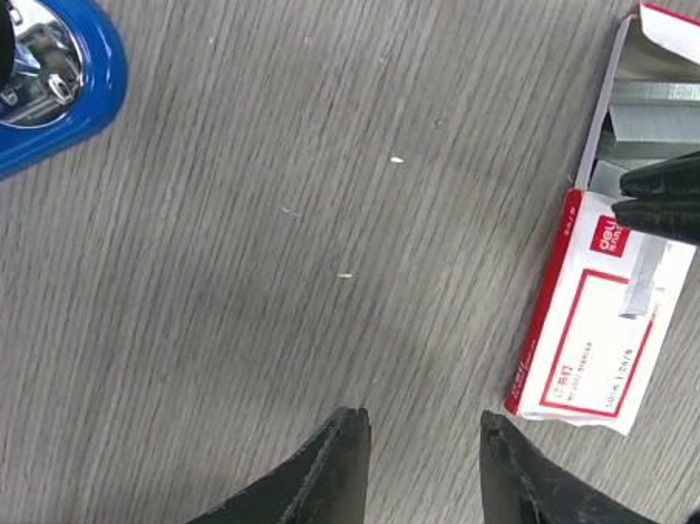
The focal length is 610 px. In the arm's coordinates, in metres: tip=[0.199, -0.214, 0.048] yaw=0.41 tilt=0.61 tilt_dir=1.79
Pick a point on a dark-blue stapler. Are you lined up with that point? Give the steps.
Dark-blue stapler: pixel (34, 65)
Spot straight below the gripper: (405, 376)
Gap right in the image ≈ -0.085 m
Gap up in the image ≈ 0.083 m
Image right, in the arm's axes = (cos(yaw), sin(yaw)) = (cos(0.41), sin(0.41)) = (0.917, 0.399)
Image up, in the arm's axes = (-sin(yaw), cos(yaw)) = (-0.399, 0.917)
Move = gap right · image right + gap up · image up = -0.085 · (0.917, 0.399) + 0.083 · (-0.399, 0.917) = (-0.111, 0.042) m
Target = tip + move = (0.199, -0.214) + (-0.111, 0.042) = (0.088, -0.172) m
Length of the move = √((-0.111)² + 0.042²) = 0.119 m
Lined up (within 0.02 m)? 0.119 ≥ 0.02, so no
